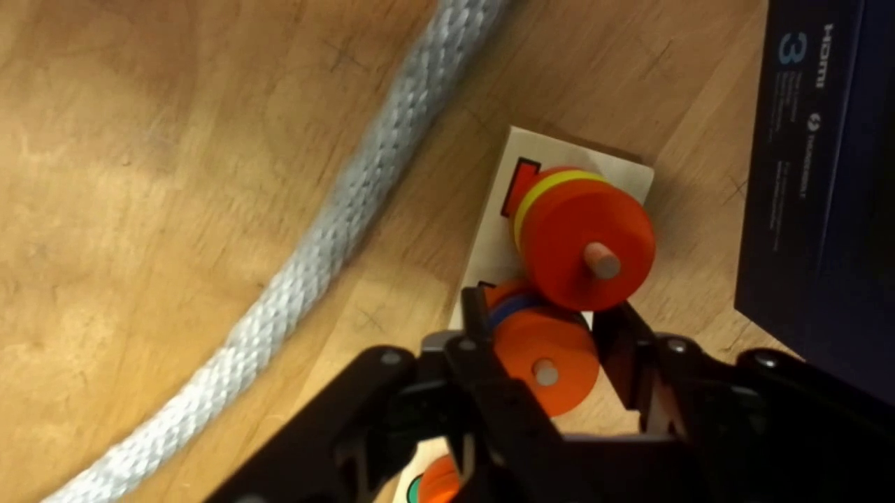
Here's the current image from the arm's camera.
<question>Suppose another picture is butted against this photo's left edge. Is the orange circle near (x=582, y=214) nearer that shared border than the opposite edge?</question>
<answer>no</answer>
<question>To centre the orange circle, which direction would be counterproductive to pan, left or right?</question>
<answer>left</answer>
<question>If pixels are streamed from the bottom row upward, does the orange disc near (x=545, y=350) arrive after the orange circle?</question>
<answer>no</answer>
